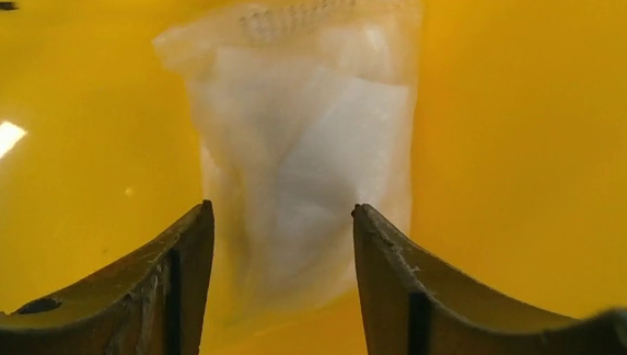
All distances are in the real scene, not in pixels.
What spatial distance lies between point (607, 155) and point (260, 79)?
0.303 feet

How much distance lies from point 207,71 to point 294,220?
2.09 inches

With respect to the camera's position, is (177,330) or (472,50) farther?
(472,50)

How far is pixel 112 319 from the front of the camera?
0.209 ft

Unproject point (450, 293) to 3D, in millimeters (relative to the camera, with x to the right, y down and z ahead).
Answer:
(23, 19, 82)

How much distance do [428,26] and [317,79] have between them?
0.05 metres

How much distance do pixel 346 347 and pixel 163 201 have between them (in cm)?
11.3

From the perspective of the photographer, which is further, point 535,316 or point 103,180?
point 103,180

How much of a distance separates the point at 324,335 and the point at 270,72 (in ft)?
0.43

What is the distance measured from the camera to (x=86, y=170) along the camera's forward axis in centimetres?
16.3

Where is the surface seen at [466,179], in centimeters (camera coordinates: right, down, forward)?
(5.1, 0.0, 16.0)

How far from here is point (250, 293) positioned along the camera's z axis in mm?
155

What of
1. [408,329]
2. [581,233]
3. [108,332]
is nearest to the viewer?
[108,332]

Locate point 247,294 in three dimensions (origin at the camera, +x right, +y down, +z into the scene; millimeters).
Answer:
(-22, 38, 156)

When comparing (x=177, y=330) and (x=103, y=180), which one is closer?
(x=177, y=330)

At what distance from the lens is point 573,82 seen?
0.392 ft

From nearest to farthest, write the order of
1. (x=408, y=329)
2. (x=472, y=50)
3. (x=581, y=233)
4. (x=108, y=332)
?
(x=108, y=332), (x=408, y=329), (x=581, y=233), (x=472, y=50)

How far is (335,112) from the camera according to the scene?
144 mm

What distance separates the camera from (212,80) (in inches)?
5.42

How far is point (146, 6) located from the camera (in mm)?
160

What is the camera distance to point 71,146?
16.0 centimetres

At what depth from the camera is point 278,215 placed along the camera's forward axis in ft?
0.49

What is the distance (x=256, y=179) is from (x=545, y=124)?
83 mm
